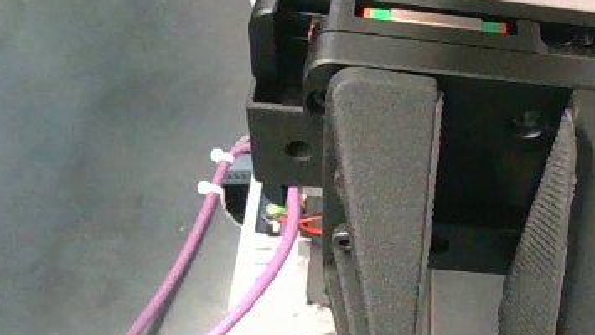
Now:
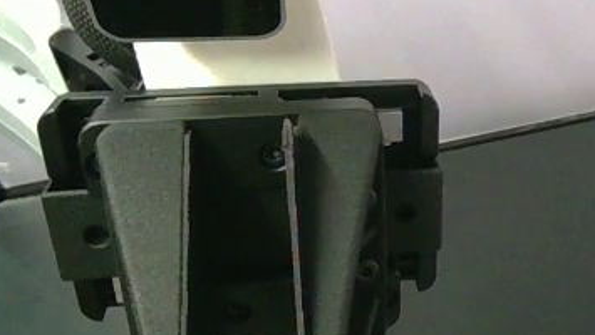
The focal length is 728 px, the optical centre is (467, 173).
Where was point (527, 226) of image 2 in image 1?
out of view
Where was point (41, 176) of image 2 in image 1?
out of view
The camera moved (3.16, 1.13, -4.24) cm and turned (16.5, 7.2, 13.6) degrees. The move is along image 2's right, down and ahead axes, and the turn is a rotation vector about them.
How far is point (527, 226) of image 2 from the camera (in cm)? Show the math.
In image 1: out of view, so can't triangulate
Estimated depth ~ 64.6 cm
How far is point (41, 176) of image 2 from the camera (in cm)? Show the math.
In image 1: out of view, so can't triangulate
Estimated depth ~ 71.0 cm
